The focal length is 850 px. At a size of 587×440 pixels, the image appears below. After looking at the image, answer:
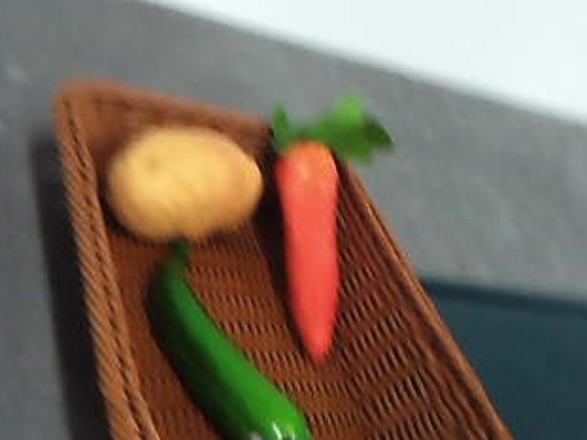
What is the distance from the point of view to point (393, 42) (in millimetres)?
896

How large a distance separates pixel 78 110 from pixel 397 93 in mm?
465

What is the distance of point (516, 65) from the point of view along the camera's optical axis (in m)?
0.964

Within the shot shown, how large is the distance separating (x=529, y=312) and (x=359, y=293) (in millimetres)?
195

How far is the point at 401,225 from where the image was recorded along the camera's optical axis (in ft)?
2.152

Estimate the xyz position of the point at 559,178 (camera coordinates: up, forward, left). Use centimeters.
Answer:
(4.1, 87.4, -26.6)

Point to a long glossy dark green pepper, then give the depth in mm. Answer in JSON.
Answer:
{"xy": [214, 357], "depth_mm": 390}

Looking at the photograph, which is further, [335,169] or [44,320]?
[335,169]

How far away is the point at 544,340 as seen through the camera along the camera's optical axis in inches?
23.79

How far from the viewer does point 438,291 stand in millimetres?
595

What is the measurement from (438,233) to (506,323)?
10.0cm

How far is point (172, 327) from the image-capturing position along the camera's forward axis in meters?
0.408

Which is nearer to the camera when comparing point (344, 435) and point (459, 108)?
point (344, 435)

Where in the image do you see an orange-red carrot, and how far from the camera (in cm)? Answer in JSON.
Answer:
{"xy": [306, 242], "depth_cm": 48.7}

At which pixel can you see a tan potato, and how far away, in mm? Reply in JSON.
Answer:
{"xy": [184, 180], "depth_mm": 459}

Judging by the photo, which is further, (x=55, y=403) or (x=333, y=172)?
(x=333, y=172)

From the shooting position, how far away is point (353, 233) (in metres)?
0.513

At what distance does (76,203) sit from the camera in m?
0.402

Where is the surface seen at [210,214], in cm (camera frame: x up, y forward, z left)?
(0.3, 47.4, 4.6)

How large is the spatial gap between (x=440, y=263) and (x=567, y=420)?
148 millimetres
